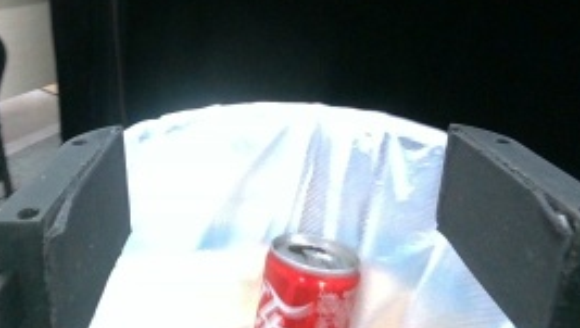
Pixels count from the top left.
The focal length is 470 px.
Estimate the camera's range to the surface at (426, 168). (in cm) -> Around 27.9 centimetres.
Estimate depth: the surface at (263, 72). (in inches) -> 60.0 inches, roughly.
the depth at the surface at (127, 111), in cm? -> Around 180.3 centimetres.
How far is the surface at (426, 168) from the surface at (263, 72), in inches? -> I get 50.9 inches.
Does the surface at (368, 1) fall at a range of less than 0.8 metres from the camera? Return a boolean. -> false
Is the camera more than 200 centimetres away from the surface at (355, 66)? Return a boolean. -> false
